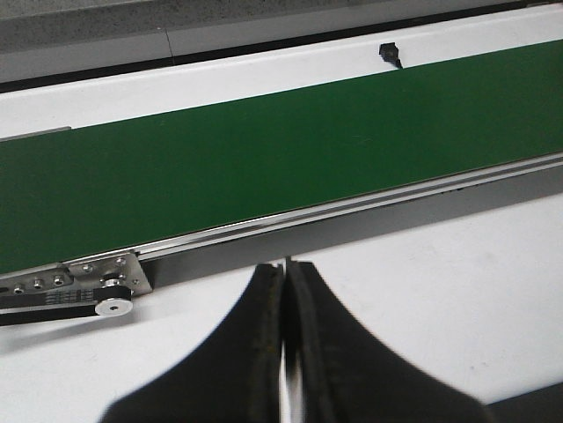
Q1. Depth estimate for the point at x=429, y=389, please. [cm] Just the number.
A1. 6.3

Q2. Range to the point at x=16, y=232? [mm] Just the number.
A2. 345

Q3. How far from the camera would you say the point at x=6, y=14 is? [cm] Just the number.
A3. 50.0

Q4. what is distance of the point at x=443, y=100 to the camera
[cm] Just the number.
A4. 42.8

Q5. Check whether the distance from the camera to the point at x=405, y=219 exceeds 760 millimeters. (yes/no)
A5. No

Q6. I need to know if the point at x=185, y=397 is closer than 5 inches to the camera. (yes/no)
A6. Yes

